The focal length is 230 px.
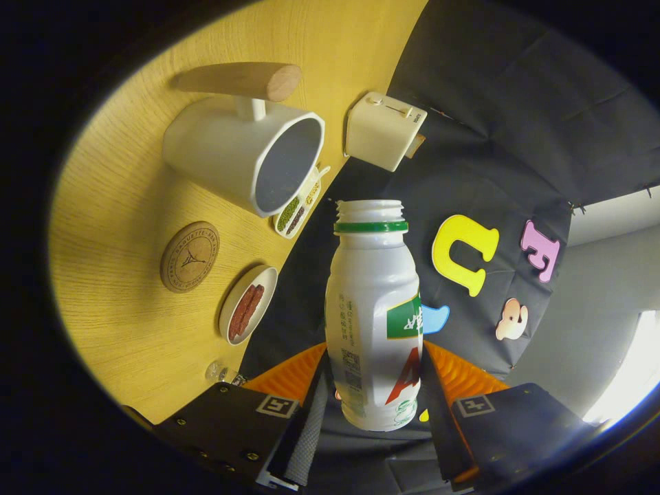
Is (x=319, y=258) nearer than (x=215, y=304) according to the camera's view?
No

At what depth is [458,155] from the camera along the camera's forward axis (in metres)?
0.801

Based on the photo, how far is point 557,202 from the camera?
78.7cm

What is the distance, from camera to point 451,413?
53mm

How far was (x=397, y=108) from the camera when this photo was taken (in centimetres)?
38.4

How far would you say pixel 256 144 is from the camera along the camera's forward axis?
87 millimetres

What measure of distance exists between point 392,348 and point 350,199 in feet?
2.458

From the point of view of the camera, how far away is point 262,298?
0.447 meters

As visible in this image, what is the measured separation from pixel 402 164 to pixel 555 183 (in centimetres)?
96.9

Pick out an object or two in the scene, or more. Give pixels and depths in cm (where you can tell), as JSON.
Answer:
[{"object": "wooden table", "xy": [119, 206]}, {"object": "uncapped bottle", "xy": [372, 323], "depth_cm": 9.3}]

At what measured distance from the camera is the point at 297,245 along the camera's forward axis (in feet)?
2.599

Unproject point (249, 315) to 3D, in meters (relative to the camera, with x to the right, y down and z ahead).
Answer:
(-0.157, 0.141, 0.391)

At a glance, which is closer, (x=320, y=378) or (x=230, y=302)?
(x=320, y=378)

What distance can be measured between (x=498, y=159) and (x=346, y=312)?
118.7 centimetres

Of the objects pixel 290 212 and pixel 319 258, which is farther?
pixel 319 258

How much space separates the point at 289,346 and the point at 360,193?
707 mm

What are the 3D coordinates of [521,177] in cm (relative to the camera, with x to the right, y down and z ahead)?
(95.0, -44.6, 79.4)

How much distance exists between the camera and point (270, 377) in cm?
9.5
